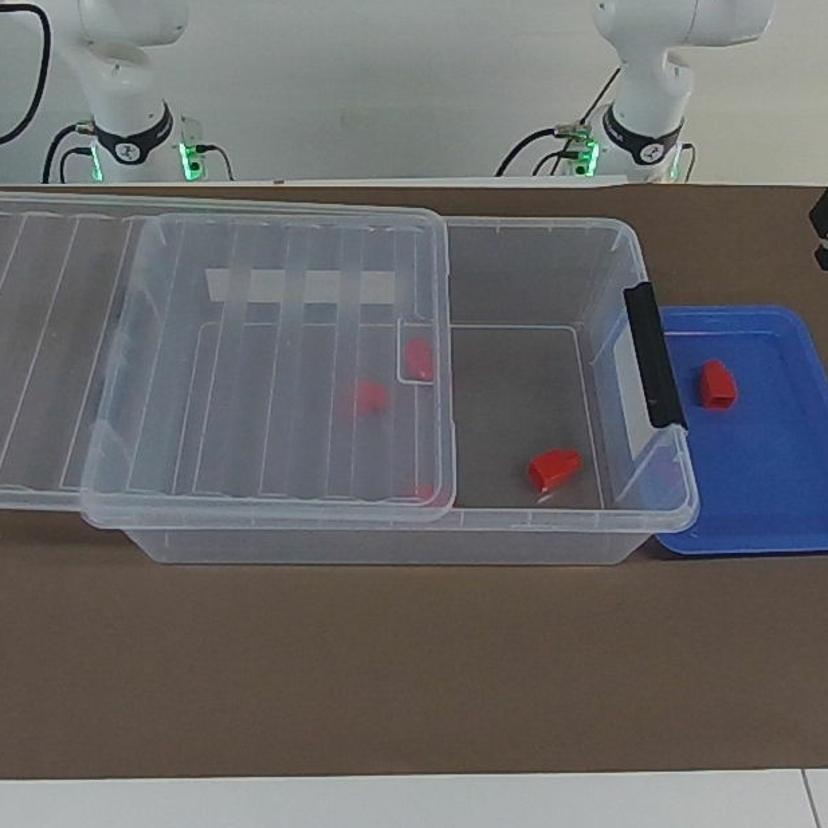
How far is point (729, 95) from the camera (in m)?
1.918
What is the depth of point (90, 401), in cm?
81.0
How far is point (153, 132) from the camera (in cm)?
127.5
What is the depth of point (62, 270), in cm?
90.0
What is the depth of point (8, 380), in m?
0.818
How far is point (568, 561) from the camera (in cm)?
91.2
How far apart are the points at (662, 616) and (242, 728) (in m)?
0.449
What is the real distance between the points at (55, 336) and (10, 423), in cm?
10.7
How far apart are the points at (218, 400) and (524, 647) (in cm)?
40.7
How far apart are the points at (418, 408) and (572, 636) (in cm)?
29.7
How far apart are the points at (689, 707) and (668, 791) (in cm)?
8.2
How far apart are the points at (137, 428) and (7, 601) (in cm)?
26.5
